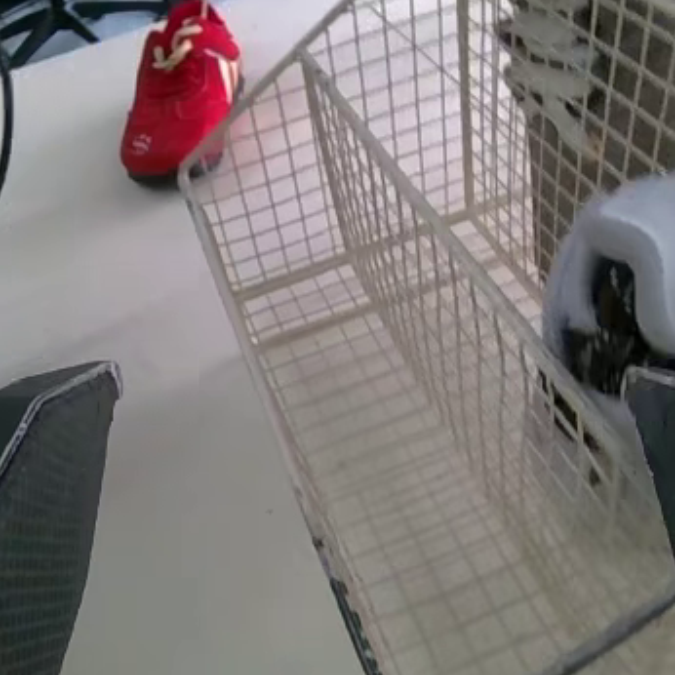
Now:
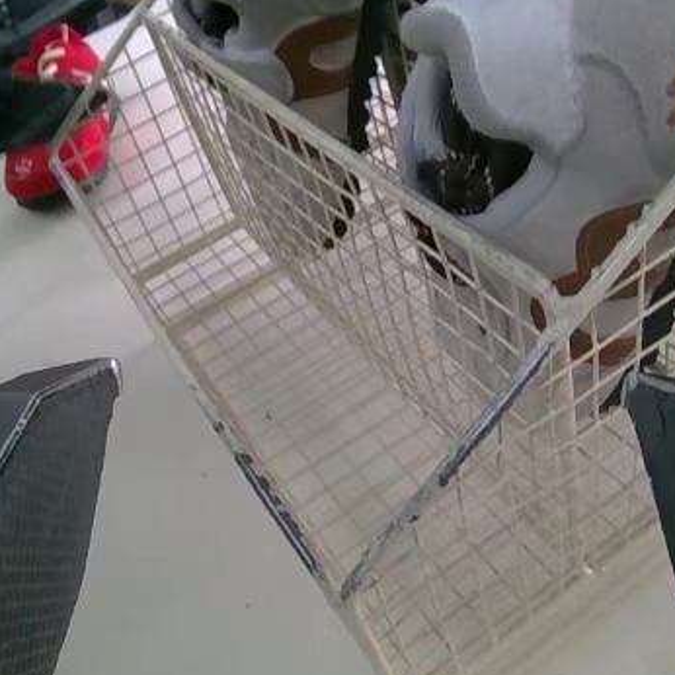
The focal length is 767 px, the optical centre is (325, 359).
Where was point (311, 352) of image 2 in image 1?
[390, 401]
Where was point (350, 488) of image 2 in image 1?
[405, 556]
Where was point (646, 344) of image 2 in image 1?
out of view
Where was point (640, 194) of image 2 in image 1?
out of view
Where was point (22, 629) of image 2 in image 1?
on the gripper
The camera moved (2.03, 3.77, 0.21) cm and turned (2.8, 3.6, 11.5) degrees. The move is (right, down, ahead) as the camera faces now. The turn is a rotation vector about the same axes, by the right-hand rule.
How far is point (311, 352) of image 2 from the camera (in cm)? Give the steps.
Same point in image 1: (390, 401)
Lens distortion: small
Corrected for the turn = (390, 401) rotated by (-2.8, -3.6, -11.5) degrees = (353, 429)
Shift in y = 429 - 352 = 77 px
Pixels from centre = 429 - 359 = 70 px
Depth = (focal length · move down - pixels from centre · move ahead) / shift = (767 · 3.77 - 70 · 0.21) / 77 = (2891.59 - 14.7) / 77 = 2876.89 / 77 = 37.4 cm
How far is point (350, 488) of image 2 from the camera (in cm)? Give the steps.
Same point in image 1: (405, 556)
Lens distortion: small
Corrected for the turn = (405, 556) rotated by (-2.8, -3.6, -11.5) degrees = (399, 580)
Shift in y = 580 - 488 = 92 px
Pixels from centre = 580 - 359 = 221 px
Depth = (focal length · move down - pixels from centre · move ahead) / shift = (767 · 3.77 - 221 · 0.21) / 92 = (2891.59 - 46.41) / 92 = 2845.18 / 92 = 30.9 cm
